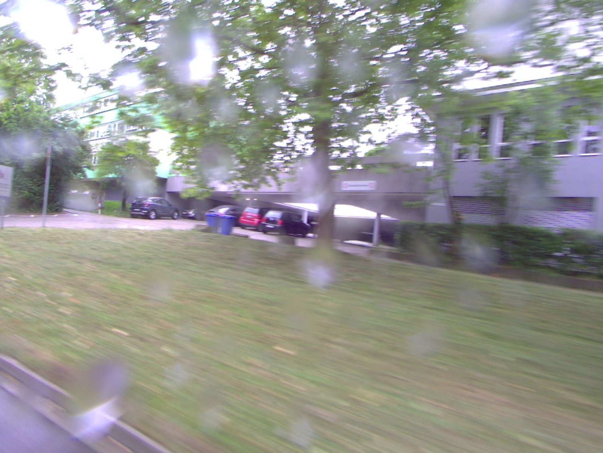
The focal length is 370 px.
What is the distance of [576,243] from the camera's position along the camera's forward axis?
1318 cm

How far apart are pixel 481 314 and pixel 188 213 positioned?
28289mm

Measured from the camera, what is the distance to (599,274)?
43.3 ft

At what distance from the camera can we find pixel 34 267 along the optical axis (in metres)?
6.70

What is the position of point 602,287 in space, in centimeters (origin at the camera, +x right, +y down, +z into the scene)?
(987, 192, 1271)

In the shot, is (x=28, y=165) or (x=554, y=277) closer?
(x=554, y=277)

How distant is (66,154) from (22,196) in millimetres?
3438

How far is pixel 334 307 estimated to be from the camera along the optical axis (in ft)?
20.1

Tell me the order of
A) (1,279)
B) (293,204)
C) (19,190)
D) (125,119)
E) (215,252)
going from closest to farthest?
(1,279), (125,119), (215,252), (19,190), (293,204)

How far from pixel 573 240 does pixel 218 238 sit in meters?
12.6

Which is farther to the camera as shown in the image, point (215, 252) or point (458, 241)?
point (458, 241)

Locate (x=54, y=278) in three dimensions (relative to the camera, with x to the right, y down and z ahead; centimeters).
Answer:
(-421, 85, 611)

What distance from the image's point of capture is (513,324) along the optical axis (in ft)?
20.1

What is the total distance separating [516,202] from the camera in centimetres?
1432

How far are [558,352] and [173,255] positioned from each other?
8284 mm

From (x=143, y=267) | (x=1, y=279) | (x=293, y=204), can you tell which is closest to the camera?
(x=1, y=279)

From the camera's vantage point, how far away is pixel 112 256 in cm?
879

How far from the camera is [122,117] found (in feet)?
22.8

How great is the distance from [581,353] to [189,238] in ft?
38.5

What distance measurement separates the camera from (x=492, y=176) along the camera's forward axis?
675 inches

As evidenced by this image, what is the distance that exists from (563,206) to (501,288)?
945cm

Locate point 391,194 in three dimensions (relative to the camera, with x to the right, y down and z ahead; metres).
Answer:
(4.76, -1.63, 20.27)
